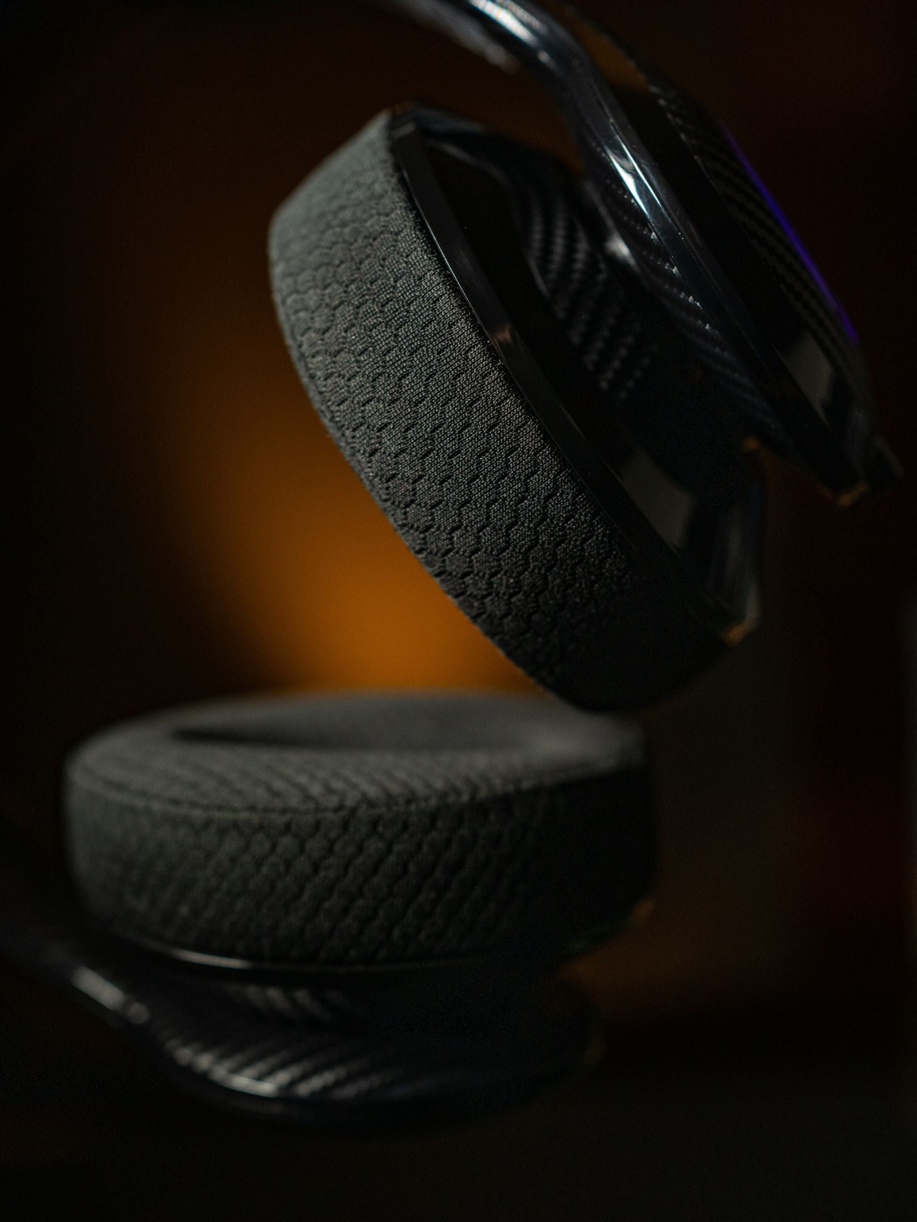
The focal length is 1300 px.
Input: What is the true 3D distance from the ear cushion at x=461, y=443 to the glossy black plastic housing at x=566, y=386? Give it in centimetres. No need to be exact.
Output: roughly 2 centimetres
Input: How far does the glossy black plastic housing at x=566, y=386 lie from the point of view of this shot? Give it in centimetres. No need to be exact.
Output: I'd estimate 19 centimetres.
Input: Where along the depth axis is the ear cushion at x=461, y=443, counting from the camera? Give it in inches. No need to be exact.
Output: 8 inches, roughly.
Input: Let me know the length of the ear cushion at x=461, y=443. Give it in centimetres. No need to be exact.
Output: Looks like 9 centimetres.
